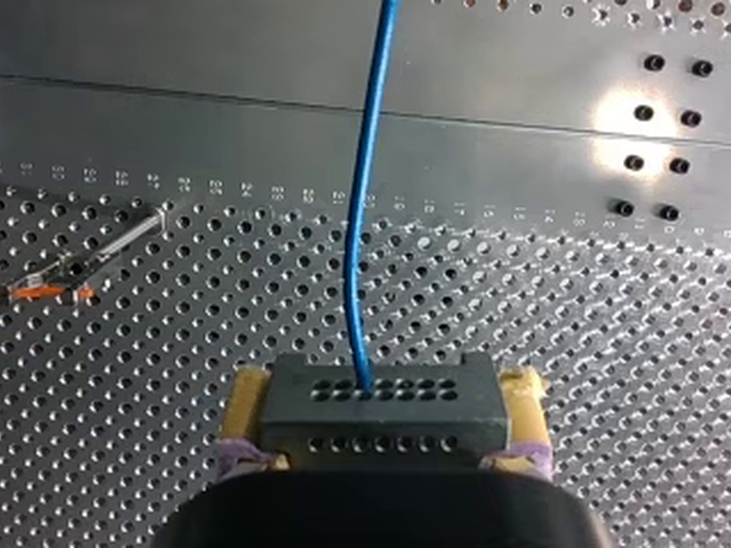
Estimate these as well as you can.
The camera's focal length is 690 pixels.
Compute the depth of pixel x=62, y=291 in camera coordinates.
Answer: 30.0 cm.
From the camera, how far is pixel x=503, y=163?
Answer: About 44.4 cm.
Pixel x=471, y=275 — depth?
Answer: I'd estimate 46.5 cm.
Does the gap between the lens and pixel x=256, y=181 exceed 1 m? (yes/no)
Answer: no
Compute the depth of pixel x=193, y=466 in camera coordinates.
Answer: Around 50.6 cm.
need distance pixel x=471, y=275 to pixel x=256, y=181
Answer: roughly 15.6 cm
